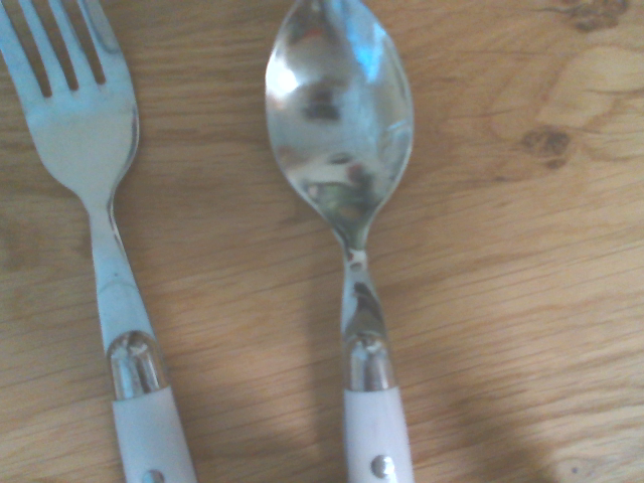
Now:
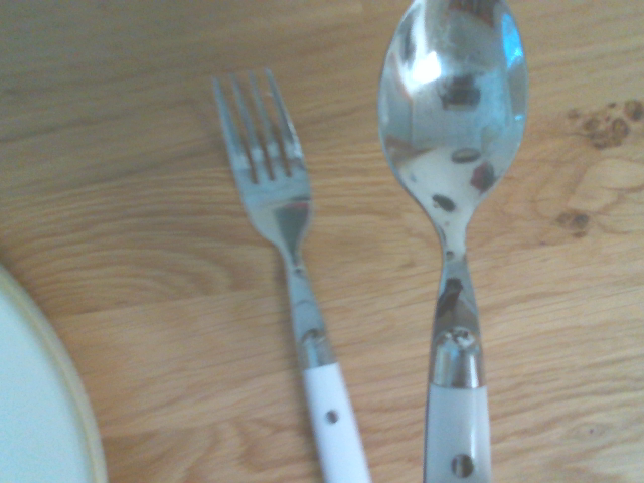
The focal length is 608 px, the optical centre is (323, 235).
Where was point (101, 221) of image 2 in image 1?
out of view
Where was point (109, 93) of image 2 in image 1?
out of view
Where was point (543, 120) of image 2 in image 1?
out of view
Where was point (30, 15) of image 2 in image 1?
out of view
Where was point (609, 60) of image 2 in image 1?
out of view
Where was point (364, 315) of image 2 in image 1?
[222, 302]
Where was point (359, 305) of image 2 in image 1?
[213, 286]
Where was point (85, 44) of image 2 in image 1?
out of view
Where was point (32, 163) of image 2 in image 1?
out of view
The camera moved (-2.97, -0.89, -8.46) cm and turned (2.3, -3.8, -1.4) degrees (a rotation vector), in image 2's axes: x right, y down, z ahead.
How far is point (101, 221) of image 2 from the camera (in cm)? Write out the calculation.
Match in image 1: out of view, so can't triangulate
Estimated depth: about 21.5 cm
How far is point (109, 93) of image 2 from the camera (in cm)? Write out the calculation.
Match in image 1: out of view, so can't triangulate
Estimated depth: about 21.2 cm
